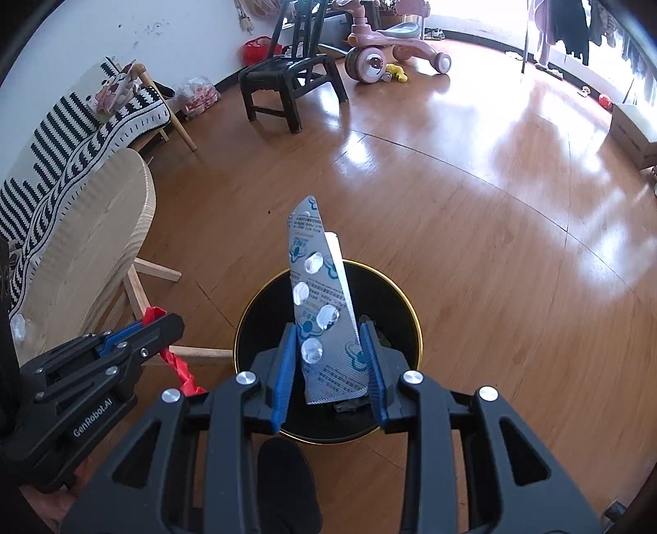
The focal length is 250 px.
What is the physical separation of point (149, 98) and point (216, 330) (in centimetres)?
109.4

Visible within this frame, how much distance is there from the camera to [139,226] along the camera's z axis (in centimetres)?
20.3

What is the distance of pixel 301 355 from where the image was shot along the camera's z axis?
0.112 m

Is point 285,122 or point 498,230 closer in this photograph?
point 498,230

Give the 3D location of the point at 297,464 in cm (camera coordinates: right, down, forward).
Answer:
(-6.8, 40.8, 40.6)

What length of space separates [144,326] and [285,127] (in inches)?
43.67

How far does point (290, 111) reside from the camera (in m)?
0.871

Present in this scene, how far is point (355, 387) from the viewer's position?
97 millimetres

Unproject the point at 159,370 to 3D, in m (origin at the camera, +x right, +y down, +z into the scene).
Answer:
(-0.519, 0.310, 0.594)

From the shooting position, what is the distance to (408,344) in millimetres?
311

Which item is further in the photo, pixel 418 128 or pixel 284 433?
pixel 418 128

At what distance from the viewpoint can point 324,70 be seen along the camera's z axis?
0.903 m

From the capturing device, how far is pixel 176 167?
3.622 ft

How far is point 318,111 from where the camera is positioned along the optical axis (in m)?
1.010

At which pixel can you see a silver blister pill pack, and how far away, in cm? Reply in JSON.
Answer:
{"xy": [320, 304], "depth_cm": 11.7}

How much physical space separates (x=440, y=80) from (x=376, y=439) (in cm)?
162.1

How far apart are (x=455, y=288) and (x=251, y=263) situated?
0.541 m

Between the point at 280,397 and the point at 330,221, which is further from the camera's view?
the point at 330,221
